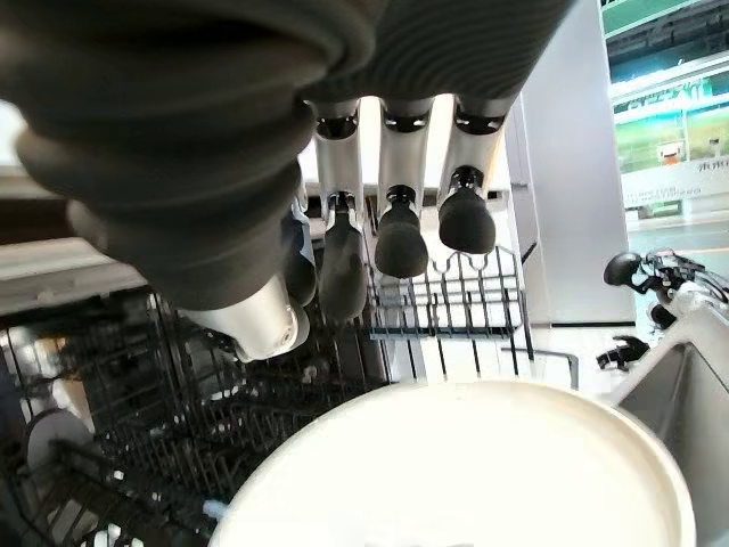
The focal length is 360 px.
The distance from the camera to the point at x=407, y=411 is 195 mm.
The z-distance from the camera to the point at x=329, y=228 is 142 mm.
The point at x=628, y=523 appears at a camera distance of 145 mm.
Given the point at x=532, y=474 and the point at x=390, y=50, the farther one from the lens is the point at x=532, y=474.
